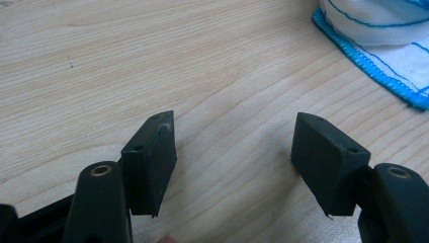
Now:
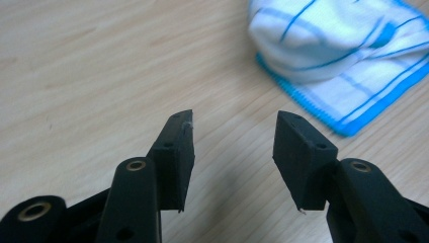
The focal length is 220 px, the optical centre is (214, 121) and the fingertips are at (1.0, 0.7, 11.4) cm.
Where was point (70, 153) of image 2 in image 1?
[92, 96]
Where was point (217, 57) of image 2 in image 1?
[267, 12]
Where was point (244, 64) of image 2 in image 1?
[299, 23]
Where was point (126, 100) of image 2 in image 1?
[161, 47]
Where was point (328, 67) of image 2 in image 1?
[410, 28]
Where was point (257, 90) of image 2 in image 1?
[315, 51]
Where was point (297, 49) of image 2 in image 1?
[378, 0]
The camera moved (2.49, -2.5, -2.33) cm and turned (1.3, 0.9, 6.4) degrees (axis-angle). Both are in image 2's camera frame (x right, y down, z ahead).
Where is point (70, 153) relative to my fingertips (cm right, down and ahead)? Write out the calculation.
Same point in image 1: (92, 96)
Lens distortion: small
Corrected for the turn = (92, 96) rotated by (-1.3, -0.9, -6.4) degrees = (86, 115)
Disparity in y = 115 - 153 = -38 px
Pixels from centre = 115 - 121 = -6 px
Depth = (focal length * move down - pixels from centre * move ahead) / disparity = (220 * (-2.5) - (-6) * (-2.33)) / (-38) = (-550 - 13.98) / (-38) = -563.98 / (-38) = 14.8 cm
Right of the camera = (x - centre x) * depth / focal length = (70 - 214) * 14.8 / 220 = -9.7 cm
Down from the camera = (y - centre y) * depth / focal length = (153 - 121) * 14.8 / 220 = 2.2 cm
Offset = (right, down, depth) - fingertips = (-9.7, 2.2, 14.8) - (1.0, 0.7, 11.4) = (-10.7, 1.5, 3.4) cm
Between the fingers? no
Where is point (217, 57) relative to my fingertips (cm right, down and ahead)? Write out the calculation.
Same point in image 1: (267, 12)
Lens distortion: small
Corrected for the turn = (267, 12) rotated by (-1.3, -0.9, -6.4) degrees = (251, 14)
Disparity in y = 14 - 57 = -43 px
Pixels from centre = 14 - 121 = -107 px
Depth = (focal length * move down - pixels from centre * move ahead) / disparity = (220 * (-2.5) - (-107) * (-2.33)) / (-43) = (-550 - 249.31) / (-43) = -799.31 / (-43) = 18.6 cm
Right of the camera = (x - centre x) * depth / focal length = (217 - 214) * 18.6 / 220 = 0.3 cm
Down from the camera = (y - centre y) * depth / focal length = (57 - 121) * 18.6 / 220 = -5.4 cm
Offset = (right, down, depth) - fingertips = (0.3, -5.4, 18.6) - (1.0, 0.7, 11.4) = (-0.7, -6.1, 7.2) cm
Between the fingers? no
